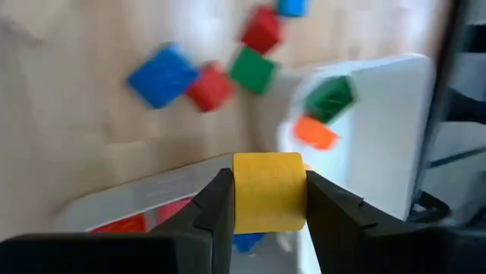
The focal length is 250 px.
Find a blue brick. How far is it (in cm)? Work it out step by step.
Location: (161, 80)
Edges: (142, 96), (186, 59)
Size in the image = √((186 - 142)² + (96 - 59)²) = 57 px
True size ≈ 4.6 cm
Distance from the camera = focal length × true size / size in the image = 250 × 4.6 / 57 = 20.2 cm
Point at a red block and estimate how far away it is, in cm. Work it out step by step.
Location: (211, 90)
Edges: (194, 102), (225, 74)
Size in the image = √((225 - 194)² + (102 - 74)²) = 42 px
True size ≈ 3.4 cm
Distance from the camera = focal length × true size / size in the image = 250 × 3.4 / 42 = 20.2 cm
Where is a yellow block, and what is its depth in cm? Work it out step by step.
Location: (270, 189)
Edges: (269, 153), (271, 231)
Size in the image = √((271 - 269)² + (231 - 153)²) = 78 px
True size ≈ 3.1 cm
Distance from the camera = focal length × true size / size in the image = 250 × 3.1 / 78 = 9.9 cm
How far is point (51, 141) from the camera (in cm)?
18.5
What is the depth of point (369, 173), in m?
0.295
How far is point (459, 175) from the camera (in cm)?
251.7
